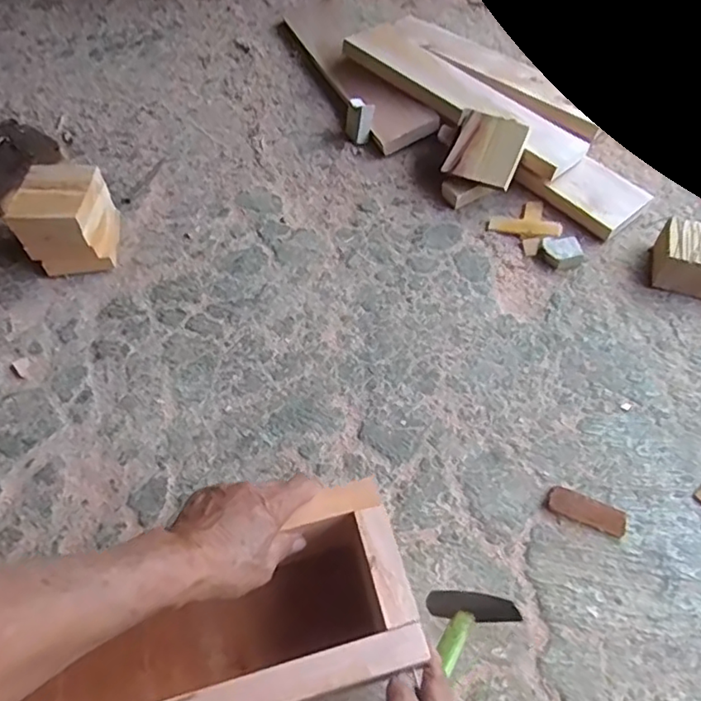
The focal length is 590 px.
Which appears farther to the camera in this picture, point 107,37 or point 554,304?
point 107,37

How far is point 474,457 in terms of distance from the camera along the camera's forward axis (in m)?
0.736

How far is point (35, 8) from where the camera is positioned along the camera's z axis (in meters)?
1.327

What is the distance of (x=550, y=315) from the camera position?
0.866 meters

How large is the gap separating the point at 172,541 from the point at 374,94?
0.917 meters

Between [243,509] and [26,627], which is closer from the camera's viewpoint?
[26,627]

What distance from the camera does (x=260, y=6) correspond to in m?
1.325

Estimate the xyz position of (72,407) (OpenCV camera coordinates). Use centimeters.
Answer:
(-36.0, 7.3, 76.8)

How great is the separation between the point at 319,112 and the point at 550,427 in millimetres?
738

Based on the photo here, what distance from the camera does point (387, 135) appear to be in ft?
3.464

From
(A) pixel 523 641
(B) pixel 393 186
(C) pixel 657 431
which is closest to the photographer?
(A) pixel 523 641

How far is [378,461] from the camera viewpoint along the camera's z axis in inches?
28.86

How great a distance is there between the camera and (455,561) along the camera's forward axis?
0.664 meters

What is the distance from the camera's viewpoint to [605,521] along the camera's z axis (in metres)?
0.682

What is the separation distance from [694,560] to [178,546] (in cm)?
57.5

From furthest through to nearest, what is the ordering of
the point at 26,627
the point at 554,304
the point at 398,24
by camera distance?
the point at 398,24 > the point at 554,304 > the point at 26,627

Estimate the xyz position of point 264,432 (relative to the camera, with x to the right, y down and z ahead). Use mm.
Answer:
(-108, 104, 751)

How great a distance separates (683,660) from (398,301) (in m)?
0.547

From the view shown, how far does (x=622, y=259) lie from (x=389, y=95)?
0.499 meters

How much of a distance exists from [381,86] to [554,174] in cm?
36.1

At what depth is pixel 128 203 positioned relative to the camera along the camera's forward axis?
3.206ft

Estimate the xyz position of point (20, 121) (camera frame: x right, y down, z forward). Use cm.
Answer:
(-60.1, -41.6, 107.9)

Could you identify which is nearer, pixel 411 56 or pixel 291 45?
pixel 411 56
